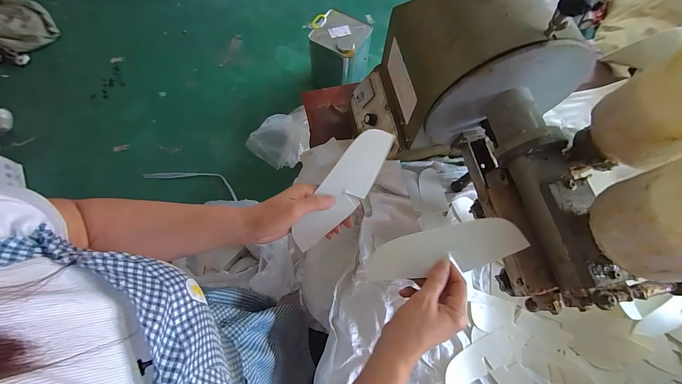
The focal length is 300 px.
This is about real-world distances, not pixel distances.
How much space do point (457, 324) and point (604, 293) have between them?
0.547 ft

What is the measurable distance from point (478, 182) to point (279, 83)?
4.364 feet

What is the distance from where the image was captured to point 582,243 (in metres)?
0.342

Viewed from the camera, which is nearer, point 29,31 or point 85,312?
point 85,312

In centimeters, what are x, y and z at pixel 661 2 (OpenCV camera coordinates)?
(171.0, -101.0, 159.6)

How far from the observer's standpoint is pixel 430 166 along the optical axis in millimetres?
625

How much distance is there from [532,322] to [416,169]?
14.55 inches

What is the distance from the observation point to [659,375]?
532 millimetres

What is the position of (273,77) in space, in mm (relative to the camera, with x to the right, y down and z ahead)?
(-365, -613, 1604)

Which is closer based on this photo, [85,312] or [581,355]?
[85,312]

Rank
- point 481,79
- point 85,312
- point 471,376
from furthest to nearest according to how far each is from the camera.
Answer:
point 471,376
point 481,79
point 85,312

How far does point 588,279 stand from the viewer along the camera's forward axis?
34.4 centimetres

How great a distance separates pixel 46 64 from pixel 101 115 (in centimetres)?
43.8

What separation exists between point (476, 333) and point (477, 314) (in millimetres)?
35

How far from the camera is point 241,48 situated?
5.522 ft

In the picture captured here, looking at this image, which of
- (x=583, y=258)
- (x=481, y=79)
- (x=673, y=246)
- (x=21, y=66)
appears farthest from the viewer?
(x=21, y=66)

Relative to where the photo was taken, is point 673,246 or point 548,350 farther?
point 548,350

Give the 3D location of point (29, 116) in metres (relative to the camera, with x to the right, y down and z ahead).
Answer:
(-1.562, -0.380, 1.499)

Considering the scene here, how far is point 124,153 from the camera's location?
1.452 meters

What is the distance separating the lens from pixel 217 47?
66.32 inches

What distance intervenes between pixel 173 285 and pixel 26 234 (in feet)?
0.342

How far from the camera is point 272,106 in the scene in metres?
1.522

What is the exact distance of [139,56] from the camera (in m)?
1.651
